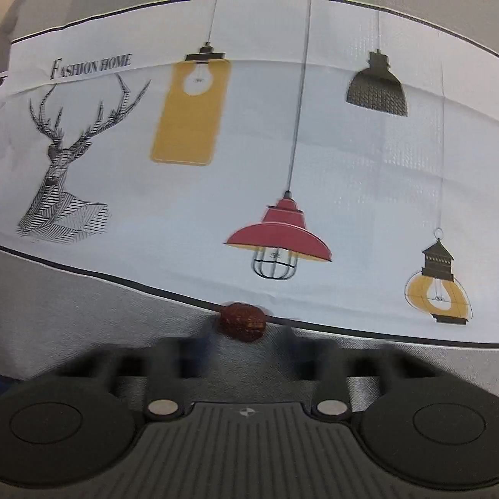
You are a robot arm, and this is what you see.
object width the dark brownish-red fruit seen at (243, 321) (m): 0.027
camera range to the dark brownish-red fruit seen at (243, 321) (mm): 158
